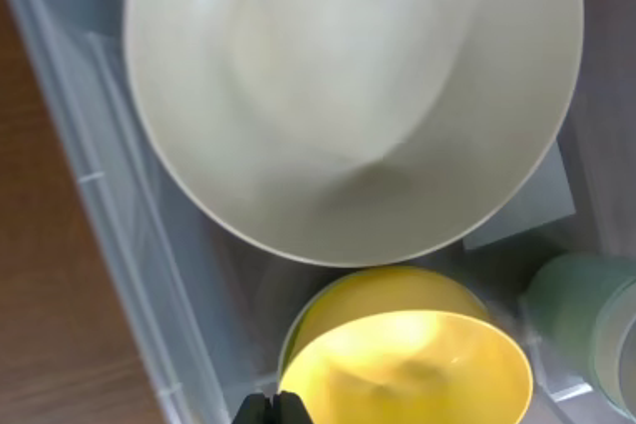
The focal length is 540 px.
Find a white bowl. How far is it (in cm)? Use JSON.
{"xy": [352, 57], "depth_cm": 28.5}
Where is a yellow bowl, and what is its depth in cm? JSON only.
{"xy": [412, 379], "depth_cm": 31.8}
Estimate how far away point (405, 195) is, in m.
0.283
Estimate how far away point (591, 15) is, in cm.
31.3
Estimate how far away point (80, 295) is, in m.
0.324
